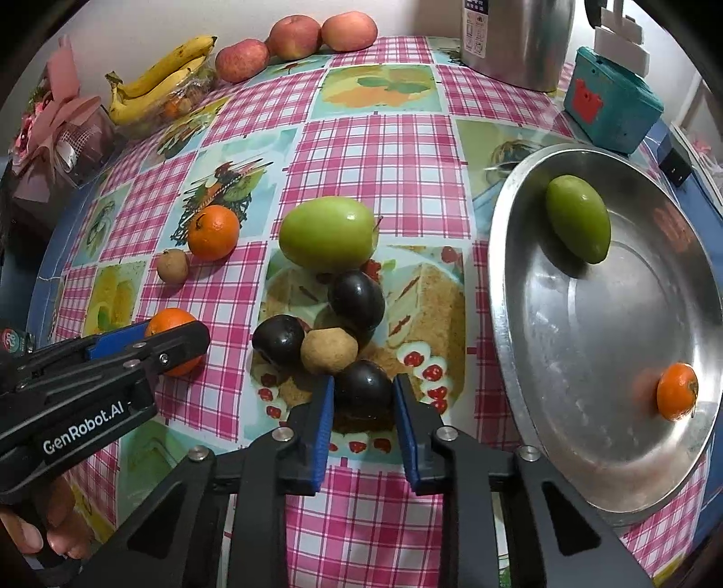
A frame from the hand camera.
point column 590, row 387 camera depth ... 11.0 cm.
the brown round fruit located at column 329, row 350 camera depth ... 12.0 cm.
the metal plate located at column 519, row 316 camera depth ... 12.0 cm.
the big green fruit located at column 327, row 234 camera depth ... 12.1 cm.
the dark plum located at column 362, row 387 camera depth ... 11.2 cm.
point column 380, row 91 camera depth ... 19.8 cm.
